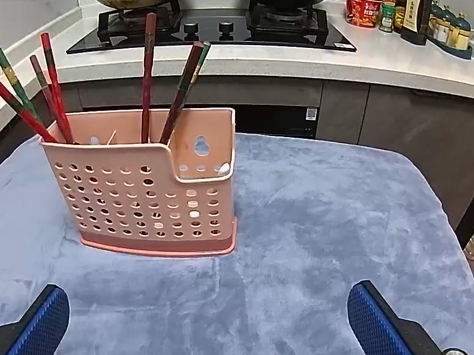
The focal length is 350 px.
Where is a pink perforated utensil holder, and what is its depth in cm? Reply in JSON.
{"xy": [134, 198], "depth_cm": 32.5}
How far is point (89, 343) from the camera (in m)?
0.29
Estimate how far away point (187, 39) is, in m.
0.82
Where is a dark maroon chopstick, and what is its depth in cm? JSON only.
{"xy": [152, 16], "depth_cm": 28.9}
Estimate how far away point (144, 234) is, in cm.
36.1
